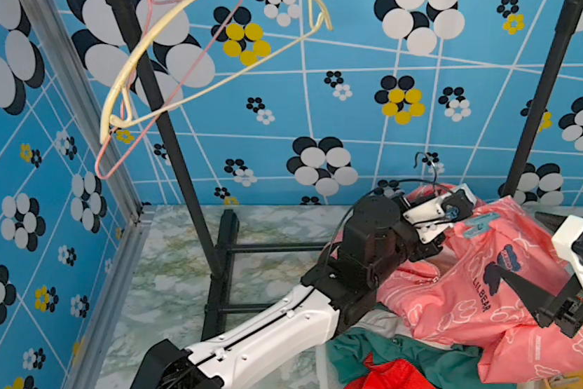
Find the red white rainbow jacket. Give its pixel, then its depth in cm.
(394, 382), 84.3 cm
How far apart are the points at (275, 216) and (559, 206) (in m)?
0.69
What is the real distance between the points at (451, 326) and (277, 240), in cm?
56.9
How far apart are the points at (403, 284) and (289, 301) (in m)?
0.27
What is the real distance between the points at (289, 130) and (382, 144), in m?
0.21
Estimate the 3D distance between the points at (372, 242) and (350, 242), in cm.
2.7
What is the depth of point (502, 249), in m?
0.66
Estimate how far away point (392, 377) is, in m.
0.84
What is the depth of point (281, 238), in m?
1.17
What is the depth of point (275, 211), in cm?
122.6
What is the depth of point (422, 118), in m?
1.09
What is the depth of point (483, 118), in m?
1.09
